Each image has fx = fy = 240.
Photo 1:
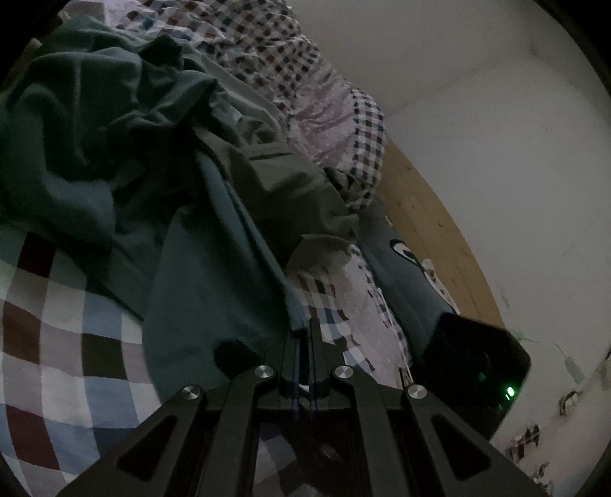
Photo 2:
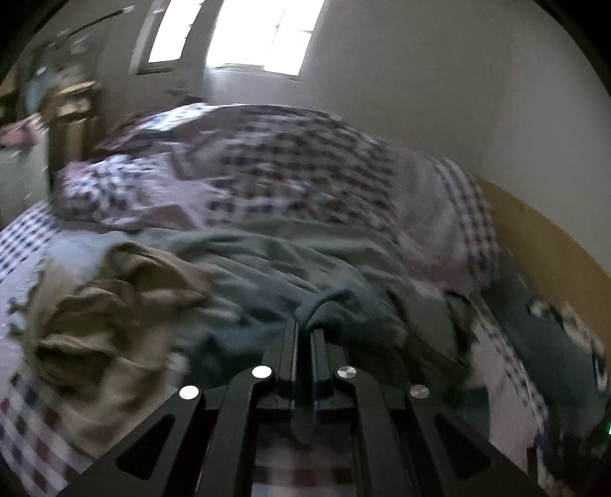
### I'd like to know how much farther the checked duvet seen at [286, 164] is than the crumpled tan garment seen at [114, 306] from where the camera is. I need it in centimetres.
It's 42.8 centimeters deeper.

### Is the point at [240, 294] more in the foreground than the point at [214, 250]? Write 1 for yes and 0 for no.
1

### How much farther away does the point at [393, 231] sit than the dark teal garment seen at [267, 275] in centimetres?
The point at [393, 231] is 24.3 centimeters farther back.

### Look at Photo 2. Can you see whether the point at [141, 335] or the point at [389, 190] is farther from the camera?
The point at [389, 190] is the more distant one.

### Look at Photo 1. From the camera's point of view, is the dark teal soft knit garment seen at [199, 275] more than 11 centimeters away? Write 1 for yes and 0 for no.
1

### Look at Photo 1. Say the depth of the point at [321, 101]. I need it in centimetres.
64.6 centimeters or so.

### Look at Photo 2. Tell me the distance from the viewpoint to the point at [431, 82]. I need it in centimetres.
Its depth is about 81.1 centimeters.

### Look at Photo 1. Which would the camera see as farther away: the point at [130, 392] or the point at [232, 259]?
The more distant is the point at [232, 259].

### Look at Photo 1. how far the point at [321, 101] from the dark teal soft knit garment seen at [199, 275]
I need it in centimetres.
About 75.6 centimeters, straight-line.

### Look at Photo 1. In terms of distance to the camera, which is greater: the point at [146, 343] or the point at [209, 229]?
The point at [209, 229] is further.

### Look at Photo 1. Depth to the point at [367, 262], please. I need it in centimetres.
The point at [367, 262] sits about 76.0 centimeters away.

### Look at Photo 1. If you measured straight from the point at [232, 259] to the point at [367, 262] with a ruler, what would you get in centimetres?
It comes to 67.0 centimeters.

